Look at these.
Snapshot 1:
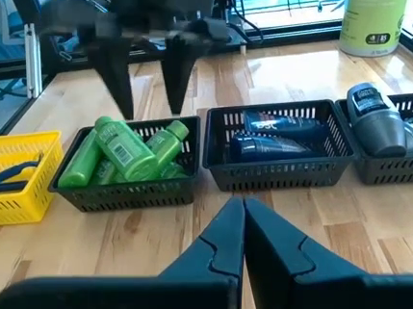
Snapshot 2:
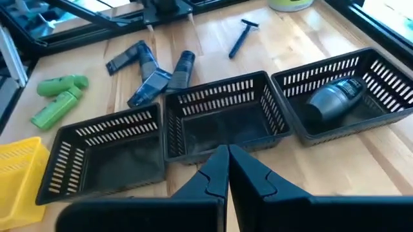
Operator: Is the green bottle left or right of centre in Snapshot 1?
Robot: Left.
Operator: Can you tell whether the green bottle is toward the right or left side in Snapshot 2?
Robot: Left.
